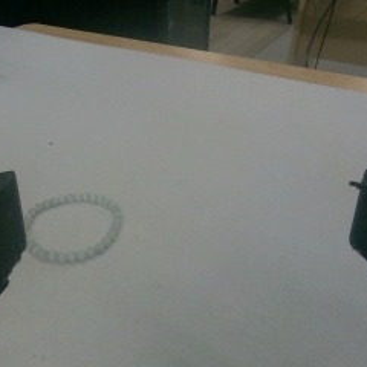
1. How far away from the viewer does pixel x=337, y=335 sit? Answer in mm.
161 millimeters
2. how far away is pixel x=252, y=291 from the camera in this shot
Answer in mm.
179 millimeters
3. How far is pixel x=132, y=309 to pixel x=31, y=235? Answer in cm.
8.6 centimeters
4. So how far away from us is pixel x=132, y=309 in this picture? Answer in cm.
17.0 centimeters
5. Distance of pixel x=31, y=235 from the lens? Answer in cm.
20.7 centimeters
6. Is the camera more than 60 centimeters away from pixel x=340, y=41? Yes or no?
yes
